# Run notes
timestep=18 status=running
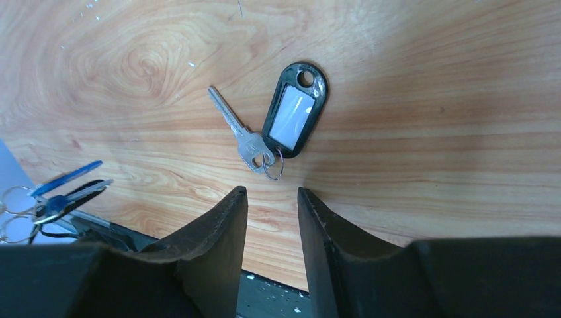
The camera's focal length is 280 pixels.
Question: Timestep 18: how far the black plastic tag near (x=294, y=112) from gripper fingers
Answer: 0.047 metres.

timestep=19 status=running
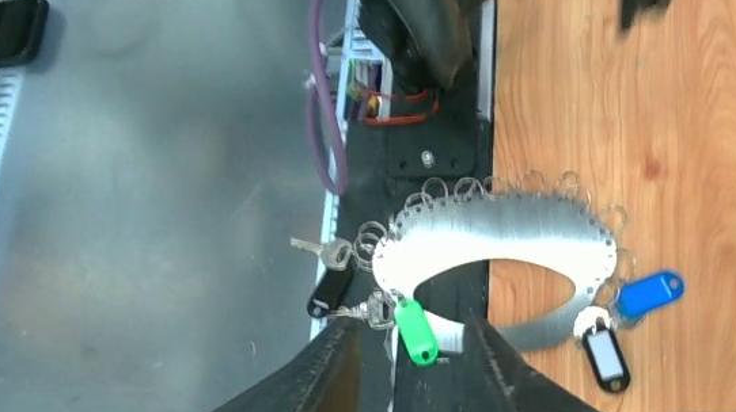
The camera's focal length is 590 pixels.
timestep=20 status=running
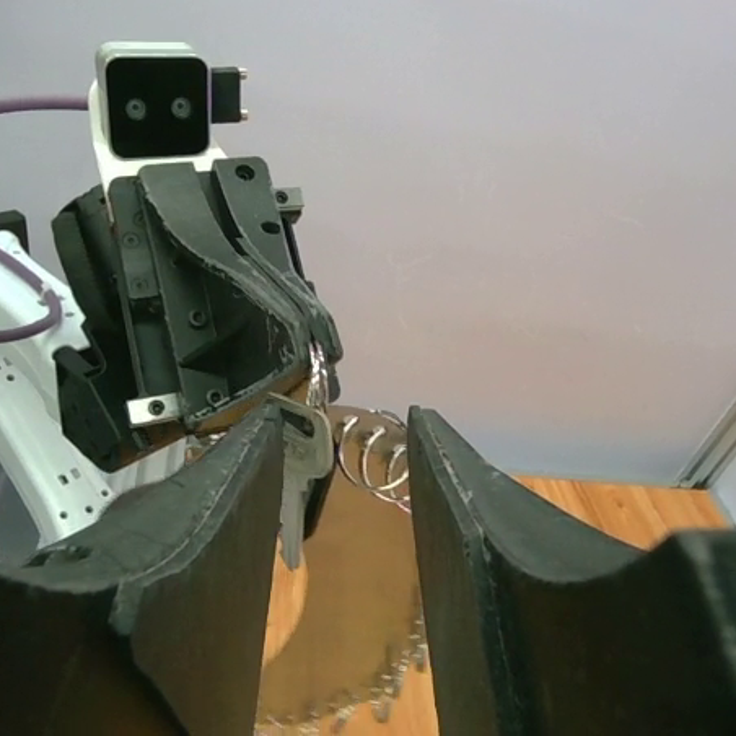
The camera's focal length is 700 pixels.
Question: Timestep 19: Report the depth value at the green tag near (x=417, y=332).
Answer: 0.417 metres.

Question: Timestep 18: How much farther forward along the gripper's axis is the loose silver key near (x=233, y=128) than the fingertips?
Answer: 0.028 metres.

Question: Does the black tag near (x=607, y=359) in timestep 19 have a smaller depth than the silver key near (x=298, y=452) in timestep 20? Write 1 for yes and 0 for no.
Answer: 0

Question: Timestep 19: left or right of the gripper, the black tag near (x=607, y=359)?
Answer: Right.

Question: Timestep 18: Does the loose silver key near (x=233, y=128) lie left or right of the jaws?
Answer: Left.

